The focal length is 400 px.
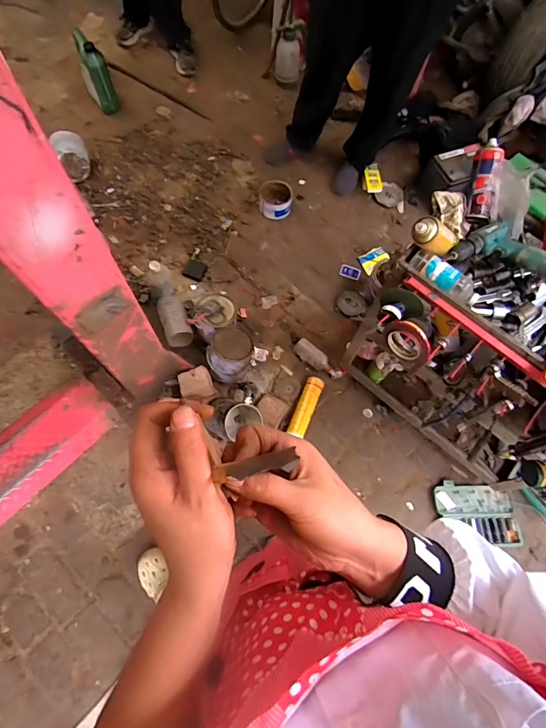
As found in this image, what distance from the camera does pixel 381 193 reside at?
6.306ft

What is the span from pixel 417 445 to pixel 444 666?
1.340 m

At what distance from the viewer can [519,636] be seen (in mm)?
292

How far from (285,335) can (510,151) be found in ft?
4.398

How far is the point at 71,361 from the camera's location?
1.554m

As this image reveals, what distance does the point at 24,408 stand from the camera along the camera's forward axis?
1.505m

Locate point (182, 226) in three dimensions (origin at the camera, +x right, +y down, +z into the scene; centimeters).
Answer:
(-41.9, -63.3, 184.2)

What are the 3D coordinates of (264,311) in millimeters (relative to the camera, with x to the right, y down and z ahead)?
(-35, -225, 1711)

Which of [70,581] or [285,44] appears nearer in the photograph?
[70,581]

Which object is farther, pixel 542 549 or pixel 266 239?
pixel 266 239

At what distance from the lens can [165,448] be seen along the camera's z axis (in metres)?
0.265

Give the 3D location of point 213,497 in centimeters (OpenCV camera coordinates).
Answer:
(-3.8, 8.5, 25.6)

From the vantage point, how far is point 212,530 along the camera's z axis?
25.5 centimetres

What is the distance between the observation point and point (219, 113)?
6.807 feet

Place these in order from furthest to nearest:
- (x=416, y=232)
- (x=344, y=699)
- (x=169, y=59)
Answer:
(x=169, y=59), (x=416, y=232), (x=344, y=699)

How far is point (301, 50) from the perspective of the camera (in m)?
1.951

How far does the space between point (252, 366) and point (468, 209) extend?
3.033 ft

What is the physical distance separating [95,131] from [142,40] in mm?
632

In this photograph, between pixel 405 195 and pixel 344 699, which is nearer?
pixel 344 699

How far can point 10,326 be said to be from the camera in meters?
1.672

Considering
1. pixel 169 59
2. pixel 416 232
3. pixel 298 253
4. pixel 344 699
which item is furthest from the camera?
pixel 169 59

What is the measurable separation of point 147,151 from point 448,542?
2.145 meters

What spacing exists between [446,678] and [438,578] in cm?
10.3
